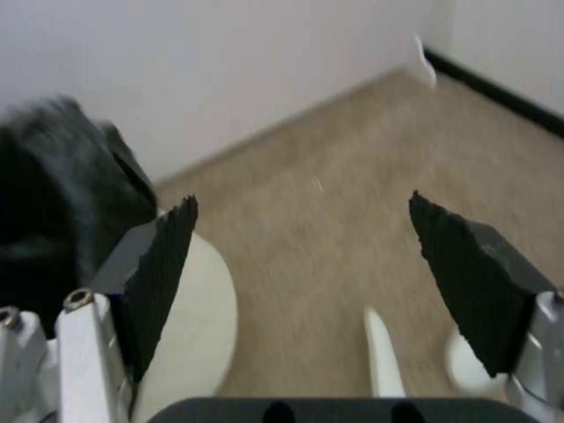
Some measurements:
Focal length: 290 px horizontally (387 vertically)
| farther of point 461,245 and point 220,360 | Point 220,360. |
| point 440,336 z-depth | 21 inches. |
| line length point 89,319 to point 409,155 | 34 inches. |
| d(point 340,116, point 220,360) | 26 inches. |
